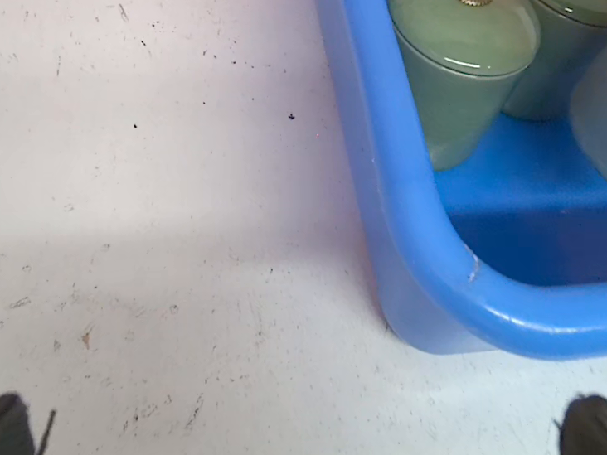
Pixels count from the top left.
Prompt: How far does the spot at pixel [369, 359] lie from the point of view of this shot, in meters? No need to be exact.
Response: 0.28

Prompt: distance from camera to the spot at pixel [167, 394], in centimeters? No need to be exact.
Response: 26

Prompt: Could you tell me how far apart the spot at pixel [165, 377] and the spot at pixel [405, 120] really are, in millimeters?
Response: 155

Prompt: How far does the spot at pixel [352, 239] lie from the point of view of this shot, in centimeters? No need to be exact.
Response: 30

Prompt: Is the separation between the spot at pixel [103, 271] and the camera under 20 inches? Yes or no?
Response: yes

